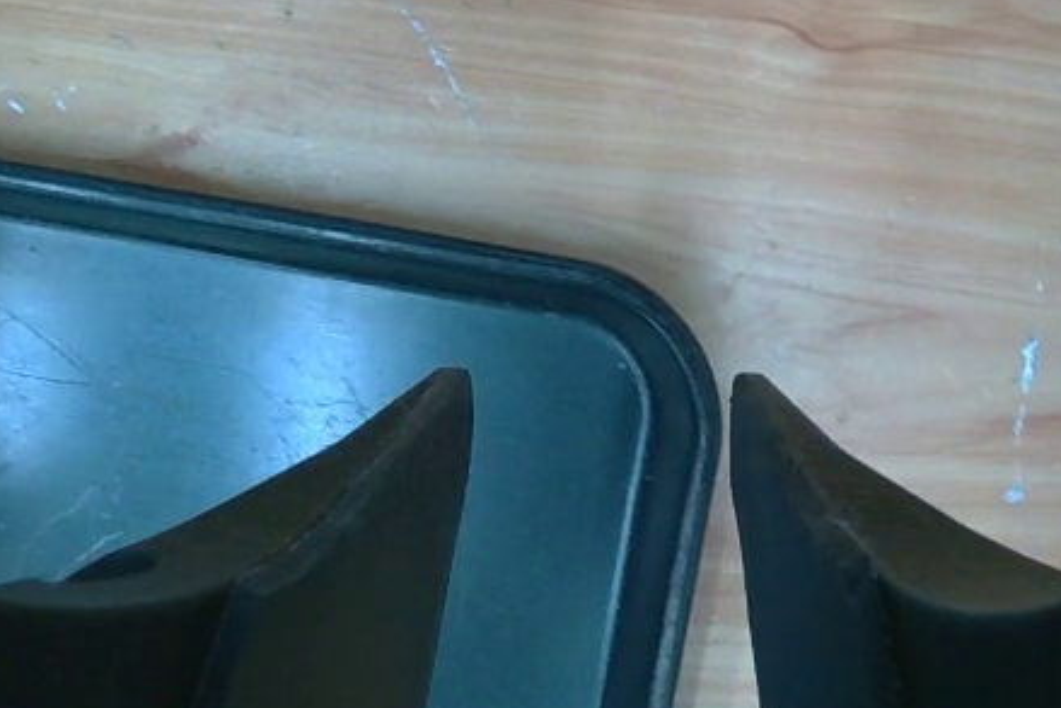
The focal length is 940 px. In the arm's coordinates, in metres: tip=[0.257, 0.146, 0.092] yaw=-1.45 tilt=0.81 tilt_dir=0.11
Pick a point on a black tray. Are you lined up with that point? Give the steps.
Black tray: pixel (68, 322)
Where the gripper would land if lowered straight down: (608, 339)
Offset right in the image: about -0.130 m
Offset up in the image: about 0.004 m
Image right, in the arm's axes = (cos(yaw), sin(yaw)) = (cos(-1.45), sin(-1.45)) = (0.121, -0.993)
Image up, in the arm's axes = (-sin(yaw), cos(yaw)) = (0.993, 0.121)
Move = offset right * image right + offset up * image up = -0.130 * (0.121, -0.993) + 0.004 * (0.993, 0.121) = (-0.012, 0.130) m
Goal = tip + move = (0.257, 0.146) + (-0.012, 0.130) = (0.245, 0.276) m
Length of the move = sqrt((-0.012)^2 + 0.130^2) = 0.131 m
Lined up (within 0.02 m)? 0.131 >= 0.02, so no
